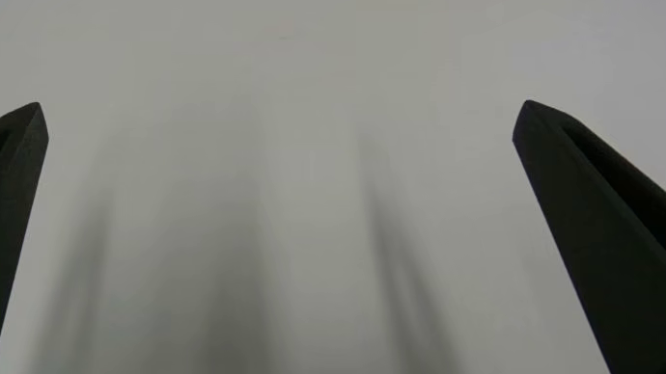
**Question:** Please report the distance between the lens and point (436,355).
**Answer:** 0.196 m.

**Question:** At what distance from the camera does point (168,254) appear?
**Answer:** 0.220 m.

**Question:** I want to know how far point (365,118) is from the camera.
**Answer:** 0.272 m.

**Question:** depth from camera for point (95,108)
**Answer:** 0.276 m.

